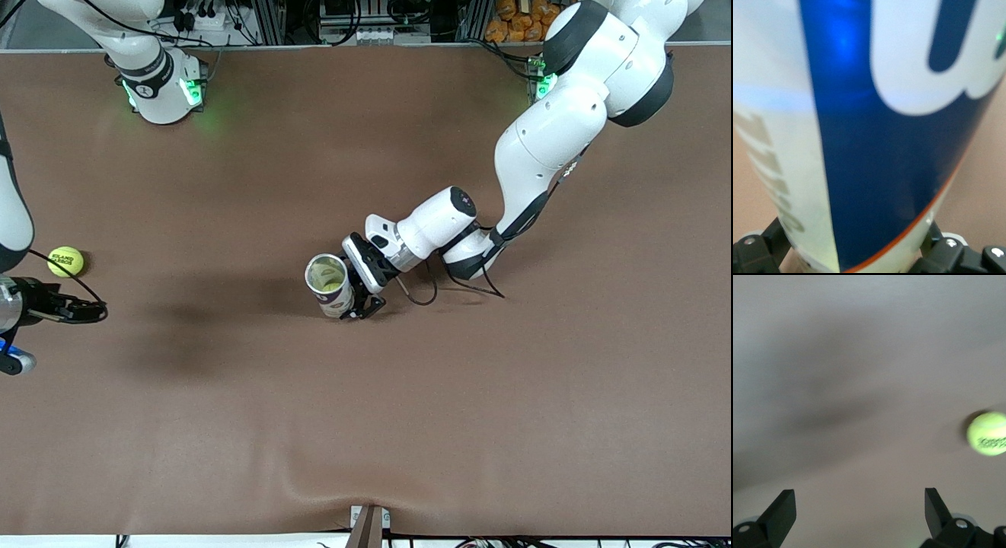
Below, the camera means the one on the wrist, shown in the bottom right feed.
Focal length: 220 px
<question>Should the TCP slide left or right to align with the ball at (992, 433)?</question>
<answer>Right</answer>
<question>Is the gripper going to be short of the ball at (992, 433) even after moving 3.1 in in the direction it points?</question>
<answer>Yes</answer>
